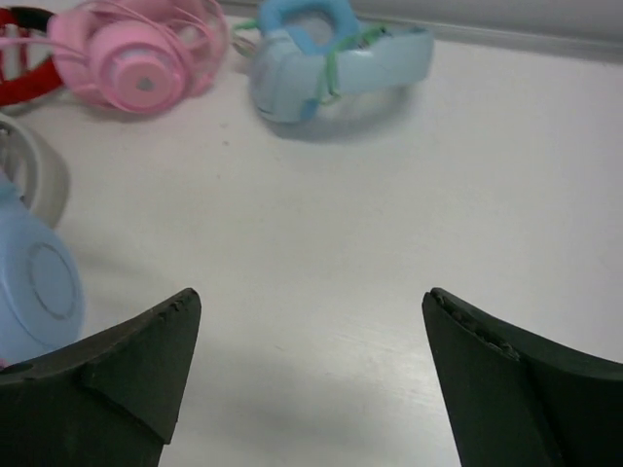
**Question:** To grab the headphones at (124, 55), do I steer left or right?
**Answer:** From what I can see, left.

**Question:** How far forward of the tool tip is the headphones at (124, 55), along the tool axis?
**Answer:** Looks like 33.5 centimeters.

